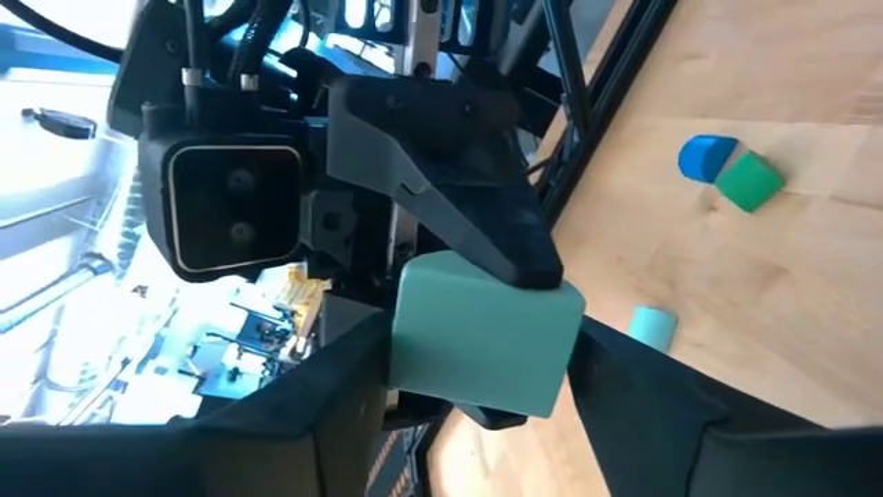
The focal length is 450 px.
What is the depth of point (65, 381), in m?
3.54
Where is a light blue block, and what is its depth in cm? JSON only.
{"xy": [654, 323], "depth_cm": 33.5}
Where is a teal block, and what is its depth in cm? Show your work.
Location: (483, 332)
Opposite edges: (394, 314), (570, 351)
Size in pixels = √((570 − 394)² + (351 − 314)²) = 180 px
True size ≈ 3.6 cm
Distance from the camera = focal length × true size ÷ size in pixels = 450 × 3.6 ÷ 180 = 9.0 cm
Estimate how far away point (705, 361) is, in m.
0.30
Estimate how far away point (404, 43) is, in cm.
14.3
